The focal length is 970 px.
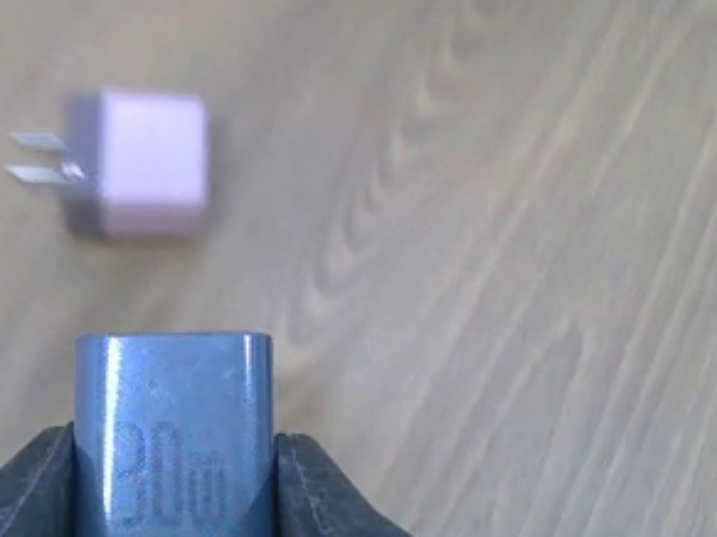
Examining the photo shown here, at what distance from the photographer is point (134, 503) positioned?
106mm

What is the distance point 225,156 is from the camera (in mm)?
330

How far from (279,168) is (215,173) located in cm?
2.2

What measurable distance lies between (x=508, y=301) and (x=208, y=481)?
208 mm

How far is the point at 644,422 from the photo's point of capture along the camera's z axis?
1.015 ft

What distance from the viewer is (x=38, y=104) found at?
1.078 ft

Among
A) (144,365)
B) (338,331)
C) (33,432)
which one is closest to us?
(144,365)

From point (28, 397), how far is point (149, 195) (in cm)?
7.2

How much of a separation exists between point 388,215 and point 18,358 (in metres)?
0.130

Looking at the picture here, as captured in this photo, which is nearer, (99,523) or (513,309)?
(99,523)

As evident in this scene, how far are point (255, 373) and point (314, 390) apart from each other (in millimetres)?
165

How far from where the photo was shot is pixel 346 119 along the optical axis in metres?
0.345

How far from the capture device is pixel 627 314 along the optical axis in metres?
0.326

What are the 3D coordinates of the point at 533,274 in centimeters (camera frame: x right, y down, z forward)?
(5.6, 0.3, 32.8)

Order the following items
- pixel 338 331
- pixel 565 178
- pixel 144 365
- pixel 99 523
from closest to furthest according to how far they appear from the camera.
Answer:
pixel 99 523, pixel 144 365, pixel 338 331, pixel 565 178

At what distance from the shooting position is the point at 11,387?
281 millimetres

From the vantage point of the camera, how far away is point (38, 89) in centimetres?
33.1

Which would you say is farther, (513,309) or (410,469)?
(513,309)

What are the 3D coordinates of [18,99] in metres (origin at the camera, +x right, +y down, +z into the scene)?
(-0.118, -0.059, 0.328)

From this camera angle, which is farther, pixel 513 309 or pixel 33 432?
pixel 513 309

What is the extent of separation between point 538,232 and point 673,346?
0.056 m

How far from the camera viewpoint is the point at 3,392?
280 mm

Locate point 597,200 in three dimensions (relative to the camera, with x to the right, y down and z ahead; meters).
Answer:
(0.080, -0.022, 0.345)
